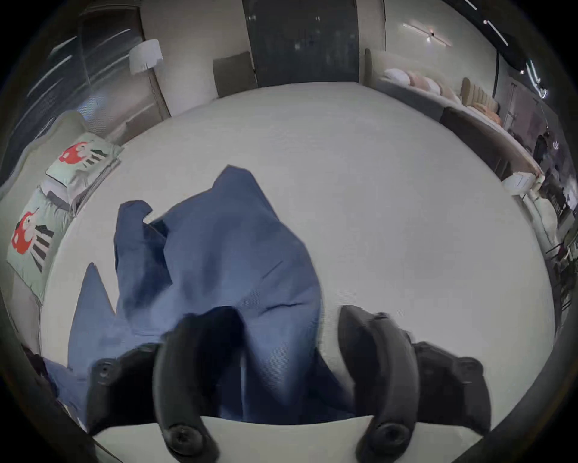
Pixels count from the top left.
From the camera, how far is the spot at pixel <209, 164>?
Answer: ~24.0 cm
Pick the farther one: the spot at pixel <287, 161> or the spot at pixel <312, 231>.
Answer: The spot at pixel <287, 161>
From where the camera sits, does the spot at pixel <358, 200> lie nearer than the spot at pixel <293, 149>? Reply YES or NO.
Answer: YES
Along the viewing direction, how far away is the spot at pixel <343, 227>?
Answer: ~14.8 cm
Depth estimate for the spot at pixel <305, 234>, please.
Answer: ~14.8 cm
